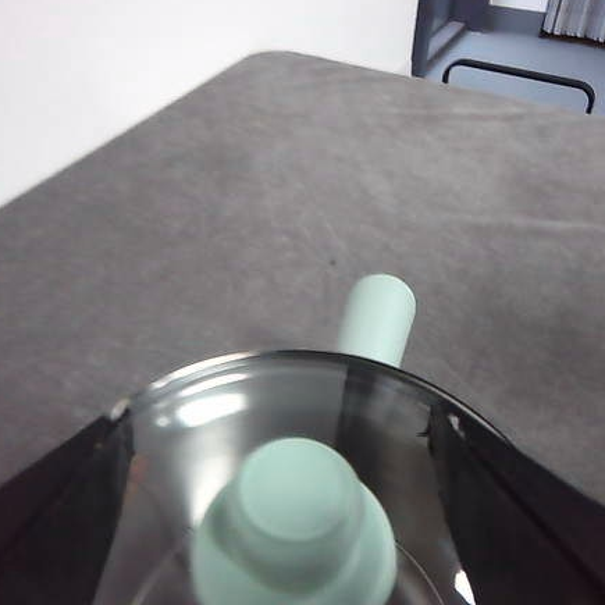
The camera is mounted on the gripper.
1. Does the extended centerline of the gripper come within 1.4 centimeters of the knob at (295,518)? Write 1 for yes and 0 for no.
0
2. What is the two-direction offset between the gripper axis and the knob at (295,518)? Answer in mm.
2 right and 30 down
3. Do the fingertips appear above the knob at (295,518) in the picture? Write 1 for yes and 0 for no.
1
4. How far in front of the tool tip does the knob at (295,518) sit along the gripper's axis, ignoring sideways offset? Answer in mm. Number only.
8
